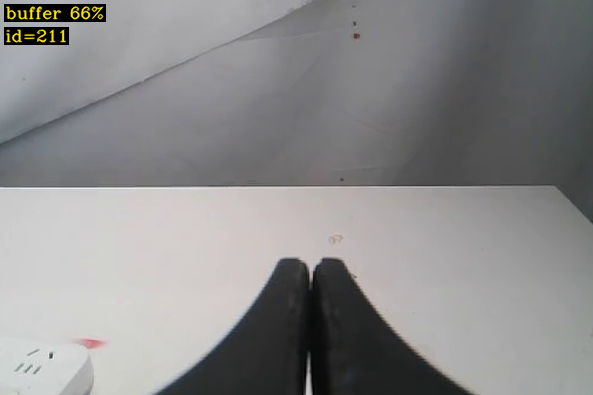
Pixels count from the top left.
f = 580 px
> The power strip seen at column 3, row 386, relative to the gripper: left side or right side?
left
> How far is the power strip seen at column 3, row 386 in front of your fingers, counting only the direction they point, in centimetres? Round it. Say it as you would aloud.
nineteen centimetres
